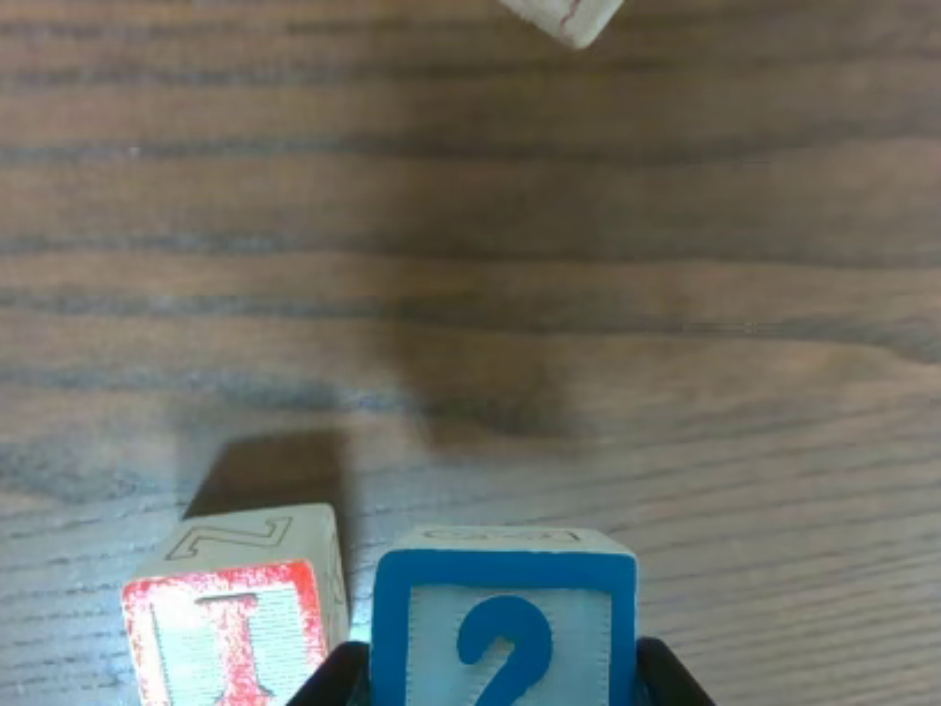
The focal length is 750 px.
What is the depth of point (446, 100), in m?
0.135
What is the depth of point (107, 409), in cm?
13.9
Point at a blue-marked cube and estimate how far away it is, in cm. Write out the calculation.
Position in the image: (503, 601)
Endpoints: (371, 667), (632, 673)
Apparent size = √((632 - 371)² + (673 - 667)²) = 261 px
Physical size ≈ 2.8 cm
Depth = focal length × physical size / apparent size = 750 × 2.8 / 261 = 8.0 cm
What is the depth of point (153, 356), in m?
0.138
